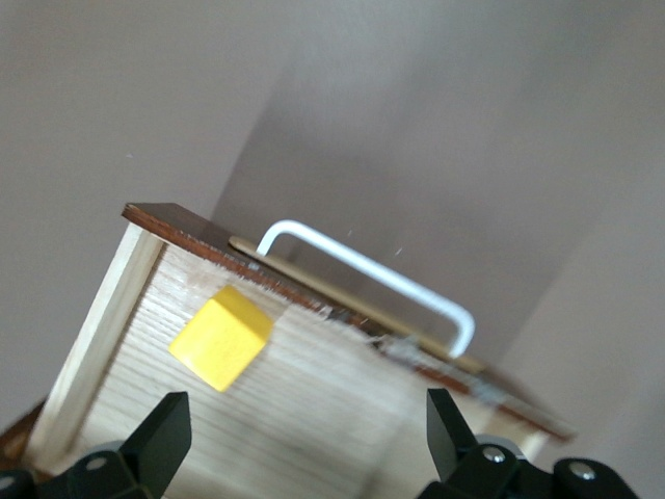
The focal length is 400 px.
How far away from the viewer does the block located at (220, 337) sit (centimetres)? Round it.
It's about 27 cm away.
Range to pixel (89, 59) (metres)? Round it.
The depth is 0.39 m.
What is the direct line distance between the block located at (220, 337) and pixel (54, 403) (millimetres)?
That's roughly 129 mm.
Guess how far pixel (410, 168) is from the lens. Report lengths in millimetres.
Looks like 403 mm.
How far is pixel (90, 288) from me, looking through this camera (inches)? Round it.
The camera is 17 in from pixel (90, 288).
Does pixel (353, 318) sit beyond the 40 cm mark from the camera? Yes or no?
no
